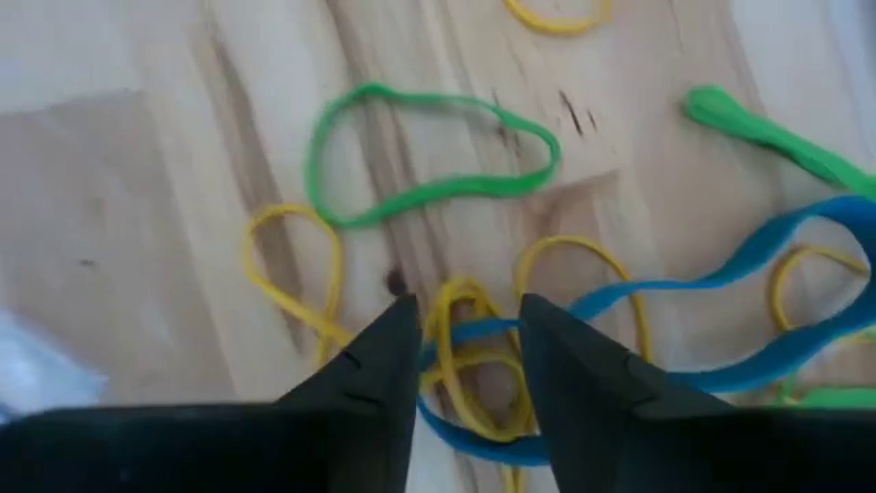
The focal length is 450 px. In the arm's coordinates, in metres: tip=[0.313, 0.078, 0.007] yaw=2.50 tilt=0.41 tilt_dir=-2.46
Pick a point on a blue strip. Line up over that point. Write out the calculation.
Blue strip: pixel (850, 211)
Going straight down, the gripper lands at: (467, 312)
Error right in the picture: about 0.122 m
Error up in the picture: about 0.030 m
Picture right, in the arm's axes = (cos(yaw), sin(yaw)) = (cos(2.50), sin(2.50)) = (-0.801, 0.598)
Picture up, in the arm's axes = (-sin(yaw), cos(yaw)) = (-0.598, -0.801)
Move = error right * picture right + error up * picture up = 0.122 * (-0.801, 0.598) + 0.030 * (-0.598, -0.801) = (-0.116, 0.049) m
New position = tip + move = (0.313, 0.078) + (-0.116, 0.049) = (0.197, 0.127) m
Distance to move = sqrt((-0.116)^2 + 0.049^2) = 0.126 m
Lined up to begin with (within 0.02 m)? 0.126 >= 0.02, so no
